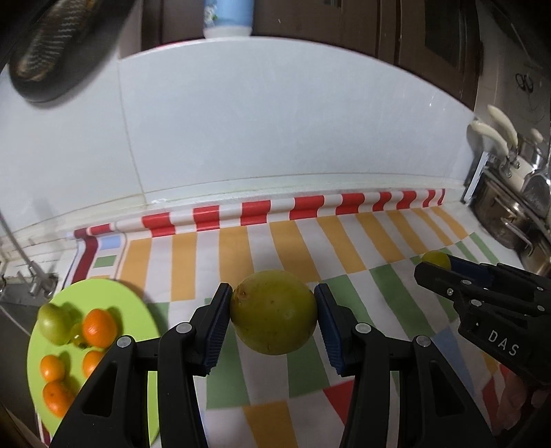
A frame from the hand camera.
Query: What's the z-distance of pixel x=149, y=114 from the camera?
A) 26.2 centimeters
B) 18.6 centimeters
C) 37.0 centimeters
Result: B) 18.6 centimeters
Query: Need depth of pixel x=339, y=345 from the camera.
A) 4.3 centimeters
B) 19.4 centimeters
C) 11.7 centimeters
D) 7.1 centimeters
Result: D) 7.1 centimeters
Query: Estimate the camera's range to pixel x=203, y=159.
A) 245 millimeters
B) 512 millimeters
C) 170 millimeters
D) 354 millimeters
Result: A) 245 millimeters
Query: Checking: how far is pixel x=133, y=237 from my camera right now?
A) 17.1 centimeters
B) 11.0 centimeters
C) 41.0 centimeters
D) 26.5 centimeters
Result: D) 26.5 centimeters
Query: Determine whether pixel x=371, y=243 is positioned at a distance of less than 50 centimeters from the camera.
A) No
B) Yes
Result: B) Yes
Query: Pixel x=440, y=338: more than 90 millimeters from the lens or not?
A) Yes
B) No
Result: A) Yes
